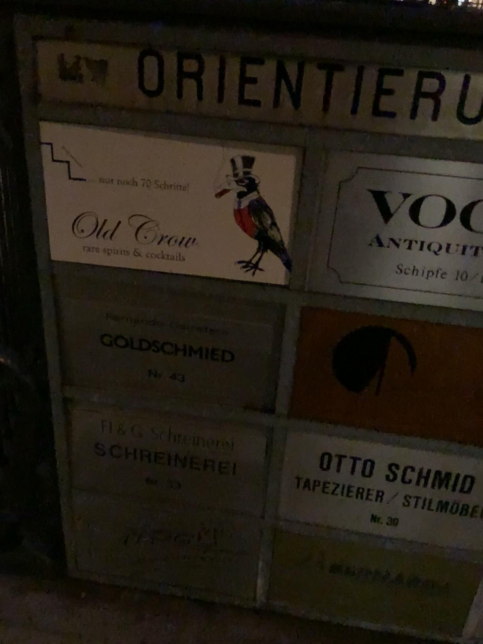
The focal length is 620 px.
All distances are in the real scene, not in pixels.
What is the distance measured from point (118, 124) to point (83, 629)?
0.88 meters

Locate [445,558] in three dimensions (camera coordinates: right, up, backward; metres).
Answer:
(0.32, -0.38, -0.97)

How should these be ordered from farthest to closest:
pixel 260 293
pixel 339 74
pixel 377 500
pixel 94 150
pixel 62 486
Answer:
pixel 62 486 → pixel 377 500 → pixel 260 293 → pixel 94 150 → pixel 339 74

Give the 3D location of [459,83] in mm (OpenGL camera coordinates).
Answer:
(233, 255, -664)

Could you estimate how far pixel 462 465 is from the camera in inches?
35.1

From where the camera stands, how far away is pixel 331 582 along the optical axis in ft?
3.41

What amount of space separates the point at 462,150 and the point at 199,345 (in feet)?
1.40

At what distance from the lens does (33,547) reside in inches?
48.9

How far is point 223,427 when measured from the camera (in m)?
0.93

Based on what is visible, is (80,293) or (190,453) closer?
(80,293)

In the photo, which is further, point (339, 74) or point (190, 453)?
point (190, 453)

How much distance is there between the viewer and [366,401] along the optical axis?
863 mm

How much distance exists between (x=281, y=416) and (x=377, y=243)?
293mm

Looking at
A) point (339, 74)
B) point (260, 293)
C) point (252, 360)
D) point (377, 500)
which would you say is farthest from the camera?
point (377, 500)

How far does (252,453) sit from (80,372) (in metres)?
0.29

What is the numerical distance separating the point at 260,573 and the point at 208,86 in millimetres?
786

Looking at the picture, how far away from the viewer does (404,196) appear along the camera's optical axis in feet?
2.39

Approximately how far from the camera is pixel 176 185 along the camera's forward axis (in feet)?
2.53

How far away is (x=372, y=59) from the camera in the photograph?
66cm

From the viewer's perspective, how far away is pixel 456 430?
86 centimetres

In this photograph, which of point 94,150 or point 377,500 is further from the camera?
point 377,500

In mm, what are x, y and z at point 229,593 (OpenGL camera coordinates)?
(-23, -492, -1108)

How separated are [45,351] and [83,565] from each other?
439 mm
